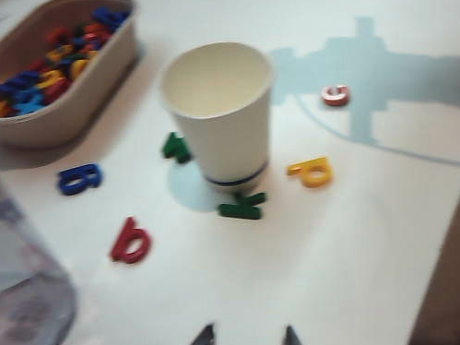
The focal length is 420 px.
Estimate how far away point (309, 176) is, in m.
0.305
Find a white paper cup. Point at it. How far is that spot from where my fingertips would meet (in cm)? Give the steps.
Where the fingertips would meet: at (248, 343), depth ~ 9.5 cm
White paper cup: at (217, 86), depth ~ 29.7 cm
Forward = object depth - fingertip depth = 29.7 - 9.5 = 20.2 cm
Right of the fingertips ~ -4.2 cm
Down from the fingertips ~ -10.1 cm
Distance = sqrt(forward**2 + right**2 + down**2) = sqrt(20.2**2 + (-4.2)**2 + (-10.1)**2) = 23.0 cm
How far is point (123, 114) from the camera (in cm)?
37.3
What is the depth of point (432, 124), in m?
0.337
